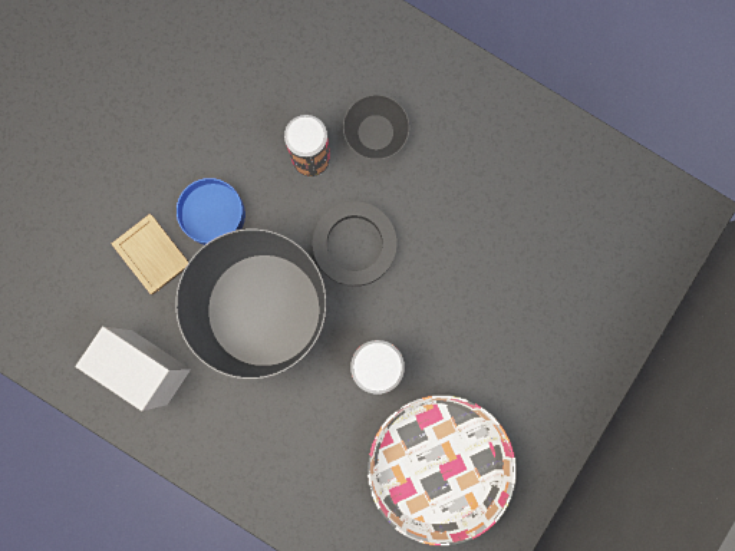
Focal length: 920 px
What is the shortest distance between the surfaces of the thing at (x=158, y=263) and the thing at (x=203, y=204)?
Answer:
about 0.022 metres
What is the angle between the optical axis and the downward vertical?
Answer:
about 5 deg
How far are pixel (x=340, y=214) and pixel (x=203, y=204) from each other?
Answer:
about 0.191 metres
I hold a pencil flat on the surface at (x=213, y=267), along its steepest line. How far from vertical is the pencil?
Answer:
about 7 deg
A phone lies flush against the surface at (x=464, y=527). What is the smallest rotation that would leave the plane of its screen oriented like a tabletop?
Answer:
about 79 deg
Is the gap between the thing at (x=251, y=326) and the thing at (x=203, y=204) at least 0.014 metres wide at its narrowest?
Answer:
yes
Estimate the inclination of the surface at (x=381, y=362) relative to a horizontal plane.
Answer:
about 0 deg
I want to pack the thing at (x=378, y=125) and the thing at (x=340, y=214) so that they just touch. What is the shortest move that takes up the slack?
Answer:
about 0.059 metres
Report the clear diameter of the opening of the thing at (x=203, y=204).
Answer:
about 0.085 metres
